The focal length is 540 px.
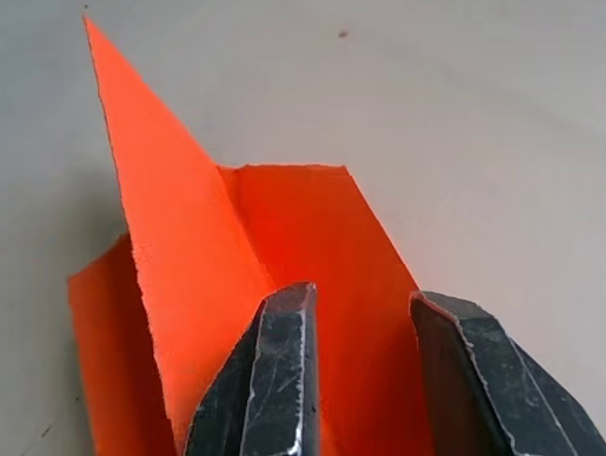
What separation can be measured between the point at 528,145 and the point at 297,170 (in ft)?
0.205

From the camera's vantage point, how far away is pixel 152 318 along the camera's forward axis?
9.0cm

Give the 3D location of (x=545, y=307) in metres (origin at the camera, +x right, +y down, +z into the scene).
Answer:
(0.053, 0.017, 0.114)

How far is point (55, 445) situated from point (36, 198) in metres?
0.080

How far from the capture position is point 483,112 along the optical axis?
15.3 cm

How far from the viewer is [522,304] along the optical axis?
0.380ft

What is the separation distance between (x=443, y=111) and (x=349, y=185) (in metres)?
0.043

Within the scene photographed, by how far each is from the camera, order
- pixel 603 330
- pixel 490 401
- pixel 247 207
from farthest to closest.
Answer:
1. pixel 247 207
2. pixel 603 330
3. pixel 490 401

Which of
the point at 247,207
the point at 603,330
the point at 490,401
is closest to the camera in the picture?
the point at 490,401

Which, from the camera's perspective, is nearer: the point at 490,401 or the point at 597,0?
the point at 490,401

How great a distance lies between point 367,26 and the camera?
18.8 centimetres

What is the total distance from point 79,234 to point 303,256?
0.068 meters

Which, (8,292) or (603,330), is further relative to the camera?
(8,292)

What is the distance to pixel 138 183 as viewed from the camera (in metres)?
0.111

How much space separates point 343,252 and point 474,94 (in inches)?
2.75

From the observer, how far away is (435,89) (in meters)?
0.163

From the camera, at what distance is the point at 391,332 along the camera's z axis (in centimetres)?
10.8

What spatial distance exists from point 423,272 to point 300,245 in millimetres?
30

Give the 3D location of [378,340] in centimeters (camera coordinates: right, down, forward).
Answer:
(1.5, 2.3, 10.8)

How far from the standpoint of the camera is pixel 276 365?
7.1 centimetres

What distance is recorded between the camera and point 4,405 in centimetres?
12.6

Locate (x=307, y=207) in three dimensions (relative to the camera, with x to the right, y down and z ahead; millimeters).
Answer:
(1, -5, 135)

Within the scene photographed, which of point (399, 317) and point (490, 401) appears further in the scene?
point (399, 317)
